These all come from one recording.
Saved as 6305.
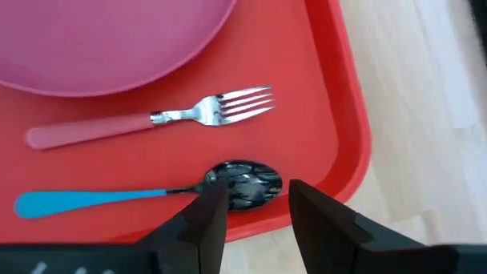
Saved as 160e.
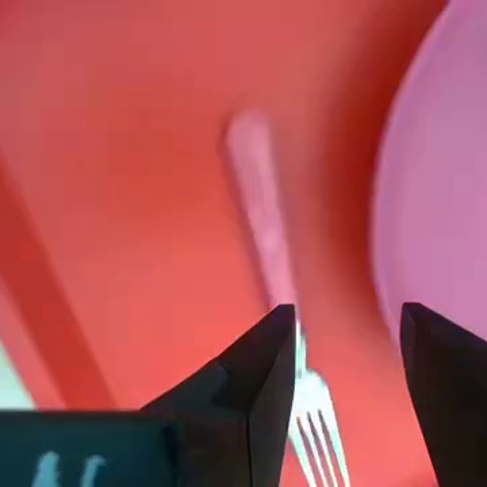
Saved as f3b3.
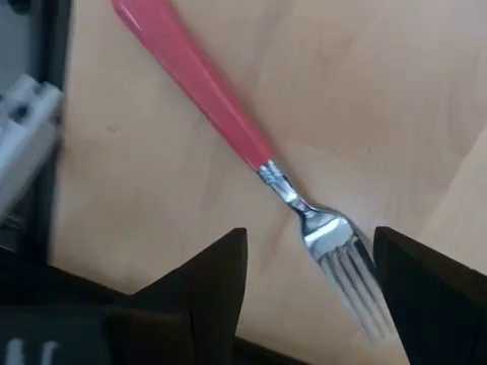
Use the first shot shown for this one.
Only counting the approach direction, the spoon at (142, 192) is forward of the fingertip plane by 8.7 centimetres.
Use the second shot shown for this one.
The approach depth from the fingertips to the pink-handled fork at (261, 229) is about 9.4 centimetres.
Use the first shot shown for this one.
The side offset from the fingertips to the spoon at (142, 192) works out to 8.4 centimetres to the left.
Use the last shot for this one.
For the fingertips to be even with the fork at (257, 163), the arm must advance 6.2 centimetres.
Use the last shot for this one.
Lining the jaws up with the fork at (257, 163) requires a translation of 2.1 centimetres to the left and 0.7 centimetres up.
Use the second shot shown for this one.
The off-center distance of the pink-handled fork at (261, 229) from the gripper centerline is 3.0 centimetres to the left.
